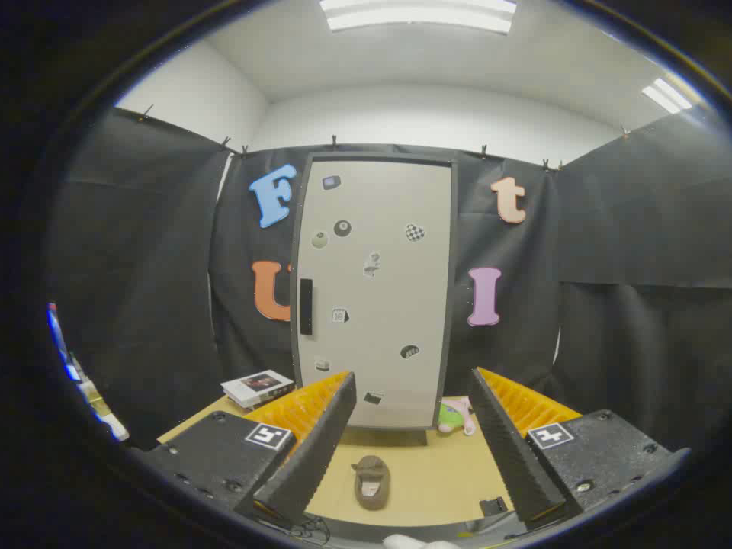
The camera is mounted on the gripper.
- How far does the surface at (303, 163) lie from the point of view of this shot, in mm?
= 1153
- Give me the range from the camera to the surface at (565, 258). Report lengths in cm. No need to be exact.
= 87
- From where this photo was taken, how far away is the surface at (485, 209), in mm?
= 1071
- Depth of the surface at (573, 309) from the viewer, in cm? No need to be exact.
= 79
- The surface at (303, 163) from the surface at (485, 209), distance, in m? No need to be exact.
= 0.98
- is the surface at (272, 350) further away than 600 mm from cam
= yep
